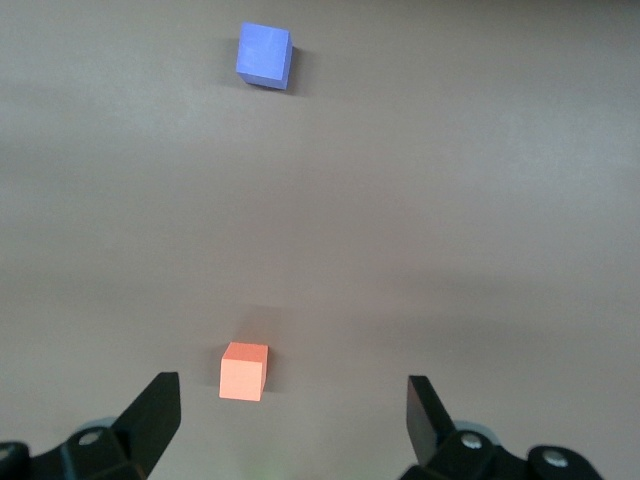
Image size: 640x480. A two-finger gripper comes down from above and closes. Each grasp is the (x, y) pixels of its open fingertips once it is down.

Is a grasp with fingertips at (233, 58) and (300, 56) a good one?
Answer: Yes

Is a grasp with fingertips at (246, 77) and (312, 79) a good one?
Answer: No

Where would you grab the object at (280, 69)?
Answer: [[235, 53], [296, 65]]

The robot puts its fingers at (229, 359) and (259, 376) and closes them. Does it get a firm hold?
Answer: No

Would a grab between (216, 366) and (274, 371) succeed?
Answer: Yes

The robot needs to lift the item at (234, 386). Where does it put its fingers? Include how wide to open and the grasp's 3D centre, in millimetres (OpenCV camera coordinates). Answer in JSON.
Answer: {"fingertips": [[219, 367], [271, 373]], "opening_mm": 81, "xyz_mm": [-120, 200, 599]}

